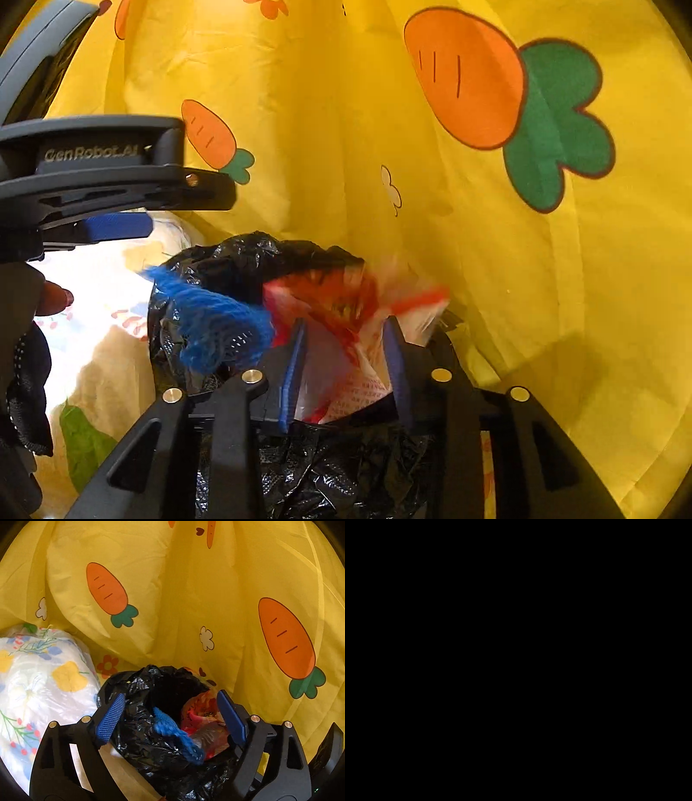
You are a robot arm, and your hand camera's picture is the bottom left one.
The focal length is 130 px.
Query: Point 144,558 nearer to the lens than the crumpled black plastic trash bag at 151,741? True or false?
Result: false
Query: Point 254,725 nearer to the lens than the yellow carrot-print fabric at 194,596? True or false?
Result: true
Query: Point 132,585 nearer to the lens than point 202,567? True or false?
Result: true
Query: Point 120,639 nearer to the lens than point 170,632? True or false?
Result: true
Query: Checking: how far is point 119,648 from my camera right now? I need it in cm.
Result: 31.6 cm
